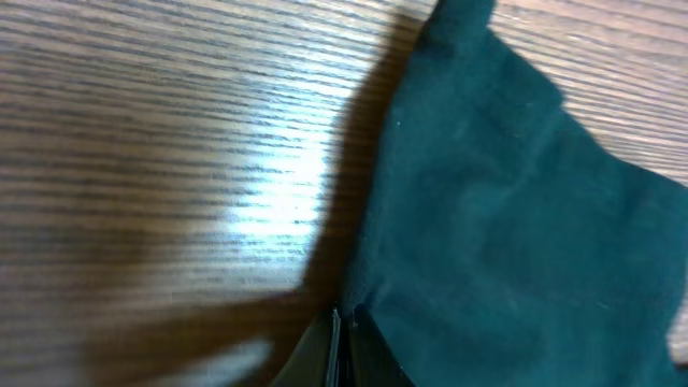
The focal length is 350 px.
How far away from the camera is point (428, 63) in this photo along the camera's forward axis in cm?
11.2

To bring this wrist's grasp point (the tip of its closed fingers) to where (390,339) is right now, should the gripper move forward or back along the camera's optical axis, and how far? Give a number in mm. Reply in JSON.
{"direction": "forward", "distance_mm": 20}

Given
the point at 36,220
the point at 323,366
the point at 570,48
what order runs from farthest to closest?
the point at 570,48 → the point at 36,220 → the point at 323,366

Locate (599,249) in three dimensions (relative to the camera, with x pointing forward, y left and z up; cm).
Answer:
(14.9, -10.9, -2.4)

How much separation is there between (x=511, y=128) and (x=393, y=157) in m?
0.050

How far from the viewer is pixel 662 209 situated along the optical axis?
0.157 m

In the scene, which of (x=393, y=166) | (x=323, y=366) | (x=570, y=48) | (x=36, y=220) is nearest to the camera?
(x=323, y=366)

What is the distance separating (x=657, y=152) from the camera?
16.1 centimetres

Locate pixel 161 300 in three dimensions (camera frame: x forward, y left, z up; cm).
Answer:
(9.1, 4.8, -2.8)

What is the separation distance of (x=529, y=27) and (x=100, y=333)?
6.69 inches

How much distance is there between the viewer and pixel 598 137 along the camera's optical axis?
14.6cm

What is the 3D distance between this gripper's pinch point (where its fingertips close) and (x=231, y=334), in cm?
3.2

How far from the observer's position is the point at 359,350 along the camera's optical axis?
0.066m

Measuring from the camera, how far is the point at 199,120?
93 mm

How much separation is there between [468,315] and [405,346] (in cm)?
2.6

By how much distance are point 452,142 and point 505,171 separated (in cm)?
2.6

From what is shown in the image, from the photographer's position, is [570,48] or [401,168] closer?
[401,168]

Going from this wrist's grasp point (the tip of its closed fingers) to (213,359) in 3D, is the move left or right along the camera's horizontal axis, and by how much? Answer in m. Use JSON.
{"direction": "left", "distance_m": 0.036}

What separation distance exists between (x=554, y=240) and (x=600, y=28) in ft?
0.298

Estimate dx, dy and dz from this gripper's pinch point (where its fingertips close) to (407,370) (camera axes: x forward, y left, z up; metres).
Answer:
(0.022, -0.022, -0.026)

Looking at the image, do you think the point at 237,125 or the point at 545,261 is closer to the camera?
the point at 237,125

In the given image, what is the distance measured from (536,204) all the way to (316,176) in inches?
3.50

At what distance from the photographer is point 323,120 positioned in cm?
10.5

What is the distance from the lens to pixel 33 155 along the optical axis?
8.1cm

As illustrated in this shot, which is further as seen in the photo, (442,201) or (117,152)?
(442,201)

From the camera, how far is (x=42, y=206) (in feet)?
0.269

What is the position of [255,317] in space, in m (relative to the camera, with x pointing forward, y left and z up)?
(0.100, 0.026, -0.035)
